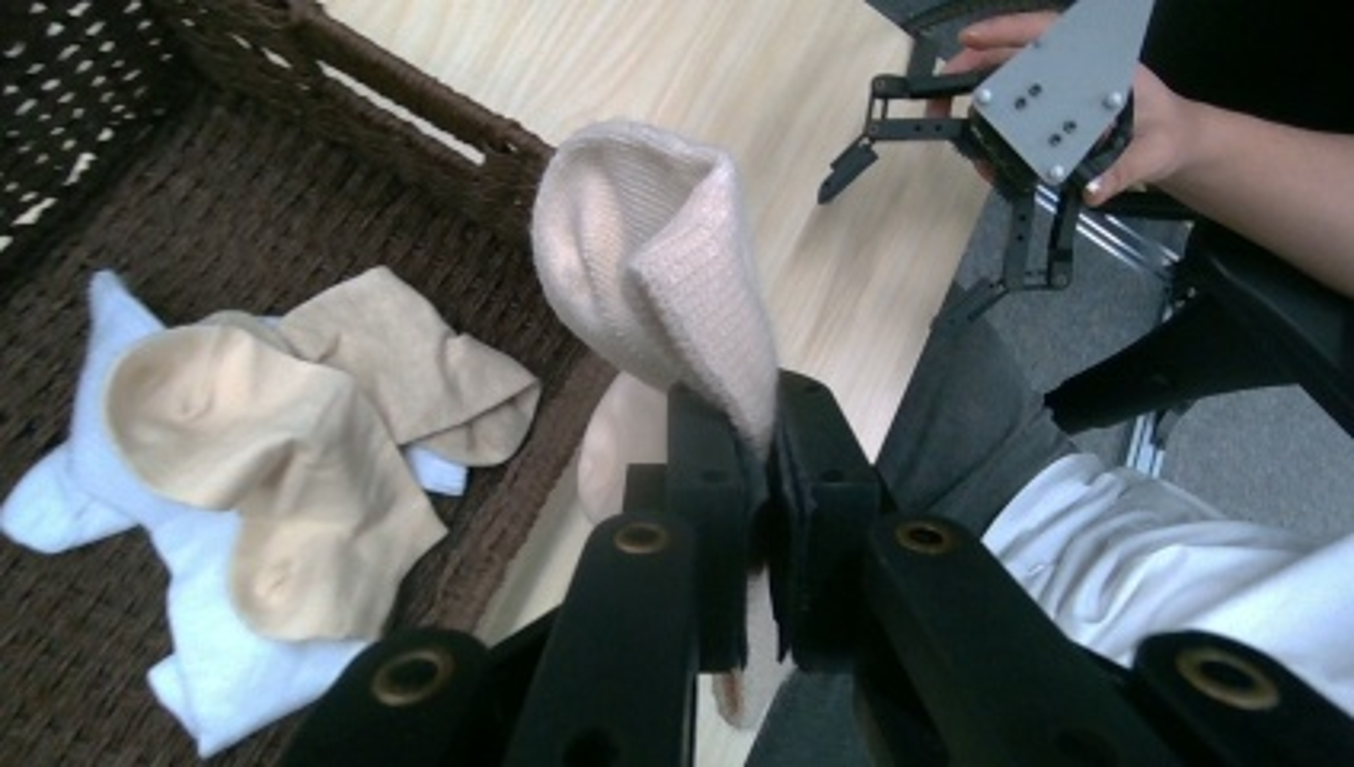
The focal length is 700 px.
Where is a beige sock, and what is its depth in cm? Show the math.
Position in the image: (247, 429)
Opposite edges: (170, 329), (385, 614)
Apparent span = sqrt((385 - 170)^2 + (614 - 329)^2) = 357 px
Real span: about 14.8 cm
Distance = focal length * real span / apparent span = 700 * 14.8 / 357 = 29.0 cm
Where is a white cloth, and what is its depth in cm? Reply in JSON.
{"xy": [1125, 554], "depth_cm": 44.6}
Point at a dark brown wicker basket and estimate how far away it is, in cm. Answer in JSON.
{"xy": [212, 170], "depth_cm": 34.0}
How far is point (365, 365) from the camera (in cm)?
33.0
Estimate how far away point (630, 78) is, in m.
0.421
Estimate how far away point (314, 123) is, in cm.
33.9
